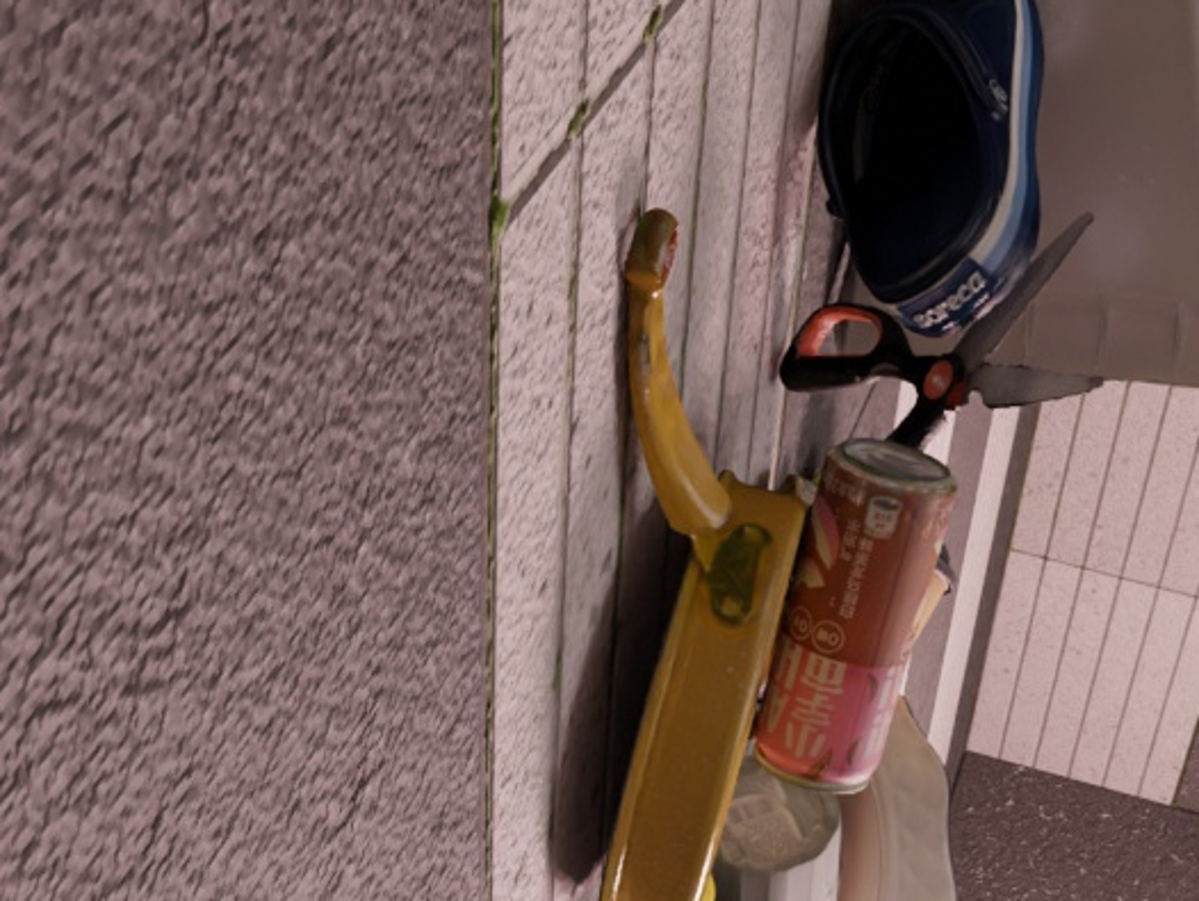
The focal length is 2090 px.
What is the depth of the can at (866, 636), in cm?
90.2
